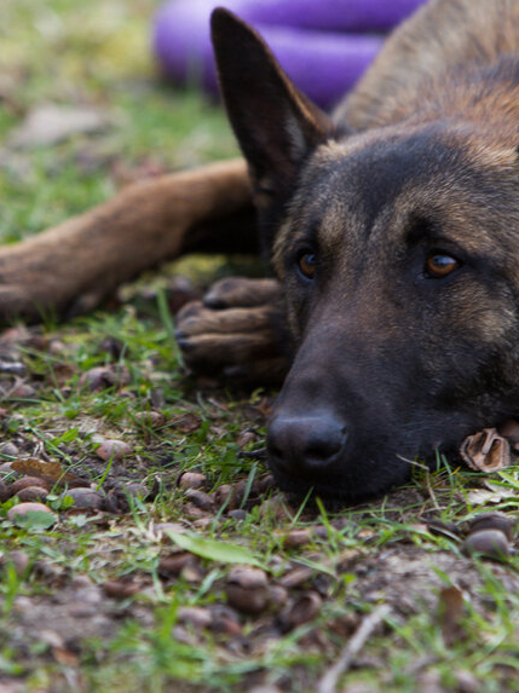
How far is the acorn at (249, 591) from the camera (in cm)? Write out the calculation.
Endpoints: (247, 566), (248, 614)
True size ≈ 11.0 cm
Apparent size = √((248 − 247)² + (614 − 566)²) = 48 px
Focal length ≈ 1030 px
Depth = focal length × true size ÷ apparent size = 1030 × 11.0 ÷ 48 = 236.0 cm
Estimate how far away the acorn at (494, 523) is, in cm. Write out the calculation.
Endpoints: (468, 521), (515, 526)
True size ≈ 11.7 cm
Apparent size = √((515 − 468)² + (526 − 521)²) = 47 px
Depth = focal length × true size ÷ apparent size = 1030 × 11.7 ÷ 47 = 256.4 cm
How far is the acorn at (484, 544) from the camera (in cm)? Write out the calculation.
Endpoints: (465, 538), (510, 548)
True size ≈ 11.0 cm
Apparent size = √((510 − 465)² + (548 − 538)²) = 46 px
Depth = focal length × true size ÷ apparent size = 1030 × 11.0 ÷ 46 = 246.3 cm
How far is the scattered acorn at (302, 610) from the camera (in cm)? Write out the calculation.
Endpoints: (280, 625), (321, 596)
True size ≈ 11.1 cm
Apparent size = √((321 − 280)² + (625 − 596)²) = 50 px
Depth = focal length × true size ÷ apparent size = 1030 × 11.1 ÷ 50 = 228.7 cm
